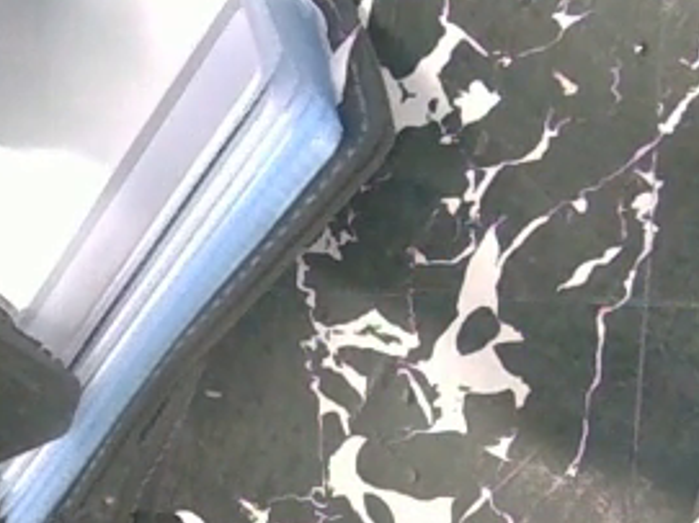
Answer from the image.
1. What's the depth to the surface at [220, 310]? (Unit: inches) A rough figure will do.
It's about 7in away.
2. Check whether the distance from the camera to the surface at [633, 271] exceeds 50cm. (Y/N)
N
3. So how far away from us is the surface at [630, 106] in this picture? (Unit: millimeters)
204mm from the camera.
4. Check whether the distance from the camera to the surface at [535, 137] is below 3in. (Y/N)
N
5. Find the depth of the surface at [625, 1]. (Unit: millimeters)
Roughly 202mm.
